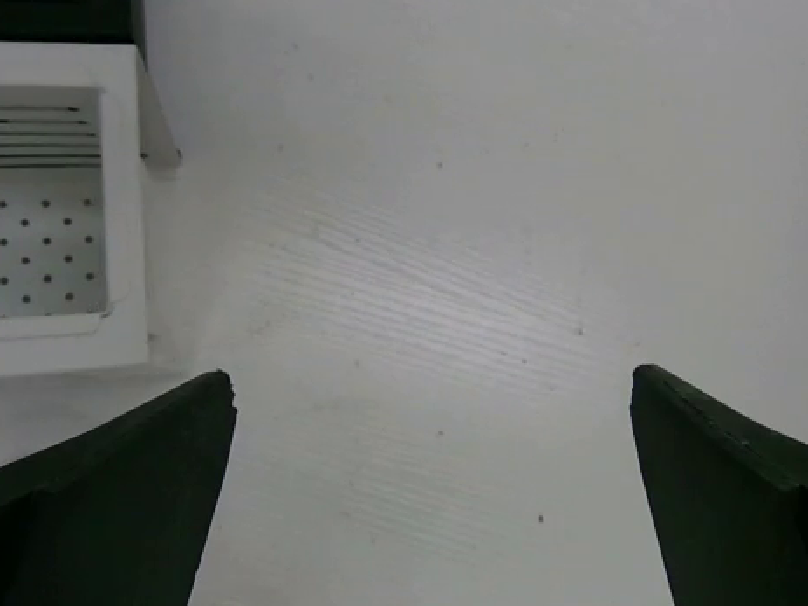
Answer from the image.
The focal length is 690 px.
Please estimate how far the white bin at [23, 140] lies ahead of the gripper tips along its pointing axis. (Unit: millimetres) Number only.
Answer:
132
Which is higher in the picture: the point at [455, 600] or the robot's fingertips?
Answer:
the robot's fingertips
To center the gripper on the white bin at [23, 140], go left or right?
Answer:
left
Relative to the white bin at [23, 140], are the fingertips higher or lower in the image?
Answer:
lower
